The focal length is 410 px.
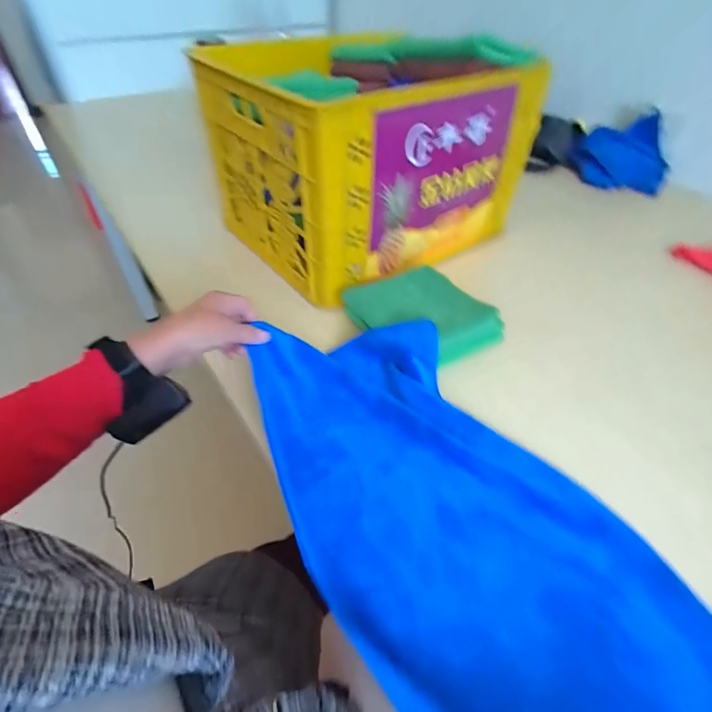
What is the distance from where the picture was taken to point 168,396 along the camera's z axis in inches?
14.47

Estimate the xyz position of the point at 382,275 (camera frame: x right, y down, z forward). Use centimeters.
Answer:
(4.2, -12.9, 65.1)

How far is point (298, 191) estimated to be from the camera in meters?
0.56

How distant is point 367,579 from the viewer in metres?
0.36

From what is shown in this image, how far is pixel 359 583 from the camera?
1.183 ft

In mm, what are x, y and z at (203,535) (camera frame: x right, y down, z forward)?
(-254, 298, 676)

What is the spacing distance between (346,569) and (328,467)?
10.2cm

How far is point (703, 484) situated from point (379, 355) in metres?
0.41

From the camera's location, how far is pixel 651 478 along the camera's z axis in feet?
1.65

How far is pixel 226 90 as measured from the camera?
650 millimetres

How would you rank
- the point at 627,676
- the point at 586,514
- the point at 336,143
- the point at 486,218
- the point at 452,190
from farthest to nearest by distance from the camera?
the point at 486,218 → the point at 452,190 → the point at 336,143 → the point at 586,514 → the point at 627,676

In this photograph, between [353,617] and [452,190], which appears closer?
[353,617]

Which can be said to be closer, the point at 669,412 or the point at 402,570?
the point at 402,570

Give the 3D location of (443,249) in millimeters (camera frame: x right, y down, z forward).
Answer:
(159, -193, 740)

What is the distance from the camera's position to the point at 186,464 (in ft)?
2.18

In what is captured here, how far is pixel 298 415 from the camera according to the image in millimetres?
462

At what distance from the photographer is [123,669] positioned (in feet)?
0.51

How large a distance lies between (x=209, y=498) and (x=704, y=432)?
2.301 feet

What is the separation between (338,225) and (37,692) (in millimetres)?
529

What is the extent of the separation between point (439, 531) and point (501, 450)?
0.11 metres

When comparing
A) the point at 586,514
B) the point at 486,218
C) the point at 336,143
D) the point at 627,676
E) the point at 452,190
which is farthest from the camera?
the point at 486,218

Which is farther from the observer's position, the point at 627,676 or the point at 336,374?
the point at 336,374

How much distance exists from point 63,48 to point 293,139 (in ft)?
5.01
